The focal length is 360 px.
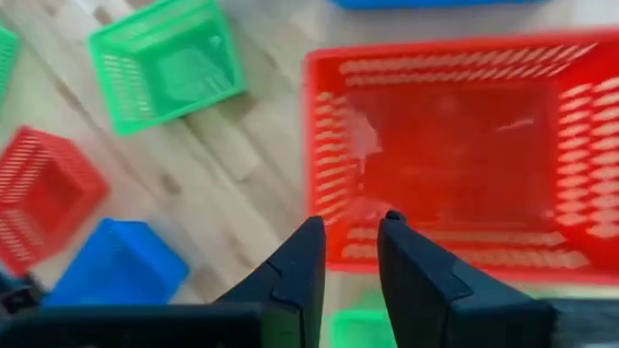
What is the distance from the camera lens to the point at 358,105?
236 mm

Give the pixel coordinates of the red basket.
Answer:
[477, 136]

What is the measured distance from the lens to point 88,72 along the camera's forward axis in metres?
0.450

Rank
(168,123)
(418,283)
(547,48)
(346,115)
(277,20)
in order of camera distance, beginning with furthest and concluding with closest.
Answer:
(168,123), (277,20), (346,115), (547,48), (418,283)

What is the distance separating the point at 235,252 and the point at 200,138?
0.461ft

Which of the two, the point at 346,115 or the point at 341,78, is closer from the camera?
the point at 341,78

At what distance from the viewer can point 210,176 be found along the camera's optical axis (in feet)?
1.387

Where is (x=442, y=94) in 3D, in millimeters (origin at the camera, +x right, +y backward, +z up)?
(86, -226, 51)

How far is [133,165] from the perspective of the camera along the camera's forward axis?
446 millimetres

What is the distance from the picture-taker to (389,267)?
0.091 m

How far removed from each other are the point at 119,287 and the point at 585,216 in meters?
0.497

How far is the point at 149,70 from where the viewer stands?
1.400 feet

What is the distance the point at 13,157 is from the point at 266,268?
0.503m

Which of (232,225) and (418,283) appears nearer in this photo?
(418,283)

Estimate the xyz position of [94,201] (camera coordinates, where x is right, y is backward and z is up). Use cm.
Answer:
(-27.1, -45.3, -3.5)

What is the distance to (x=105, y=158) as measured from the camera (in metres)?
0.455

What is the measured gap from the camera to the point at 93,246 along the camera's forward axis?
0.413m

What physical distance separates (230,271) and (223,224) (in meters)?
0.057
